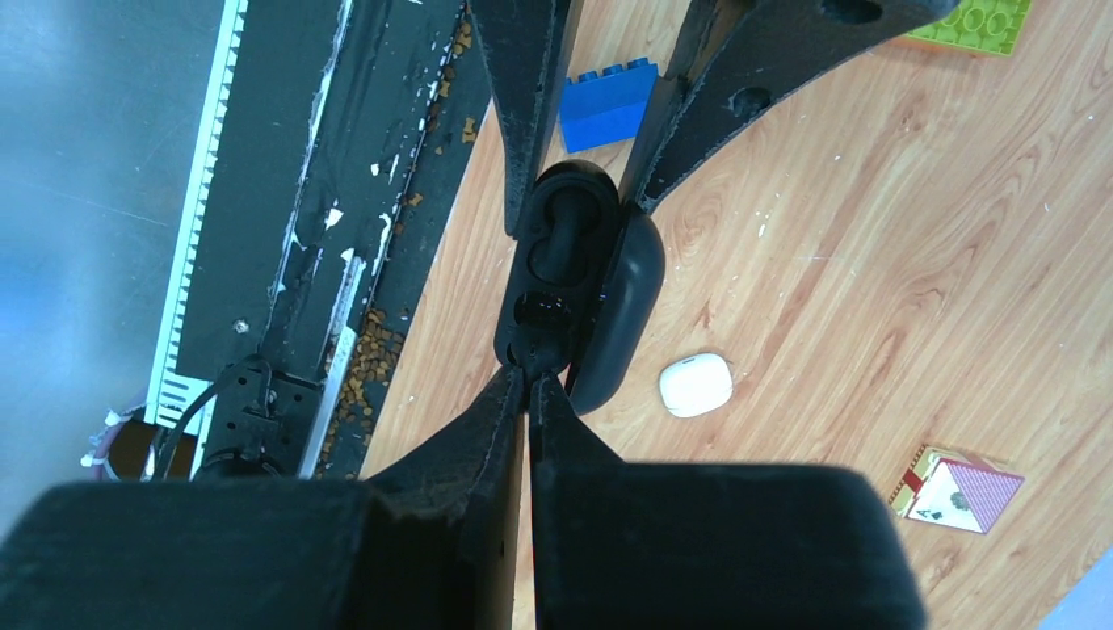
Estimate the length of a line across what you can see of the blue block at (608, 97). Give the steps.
Physical span ≈ 4.0 cm
Edges: (602, 72), (620, 139)
Span in the image = sqrt((620 - 602)^2 + (139 - 72)^2) = 69 px
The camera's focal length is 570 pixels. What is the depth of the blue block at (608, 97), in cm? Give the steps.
Distance = focal length * physical span / span in the image = 570 * 4.0 / 69 = 33.0 cm
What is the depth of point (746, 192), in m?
0.396
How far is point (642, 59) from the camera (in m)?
0.334
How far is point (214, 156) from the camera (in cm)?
35.8
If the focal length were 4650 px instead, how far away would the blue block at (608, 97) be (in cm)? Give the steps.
Distance = focal length * physical span / span in the image = 4650 * 4.0 / 69 = 269.6 cm
